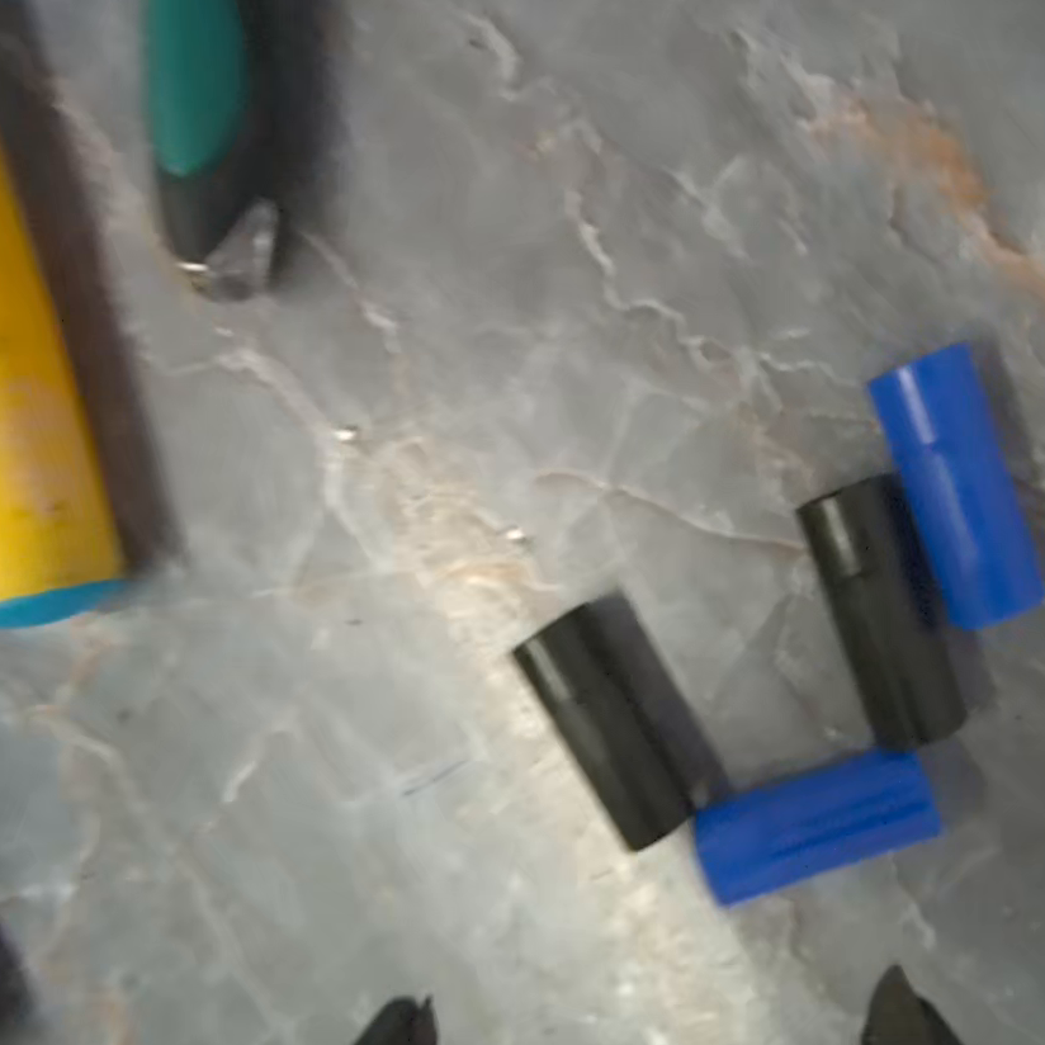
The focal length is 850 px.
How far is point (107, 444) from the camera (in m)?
0.155
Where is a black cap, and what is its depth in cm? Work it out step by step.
Location: (861, 538)
Opposite edges: (844, 487), (931, 742)
Apparent size = √((931 - 844)² + (742 - 487)²) = 269 px
True size ≈ 3.4 cm
Depth = focal length · true size / apparent size = 850 · 3.4 / 269 = 10.7 cm
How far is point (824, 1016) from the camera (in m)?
0.134
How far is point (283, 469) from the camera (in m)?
0.147
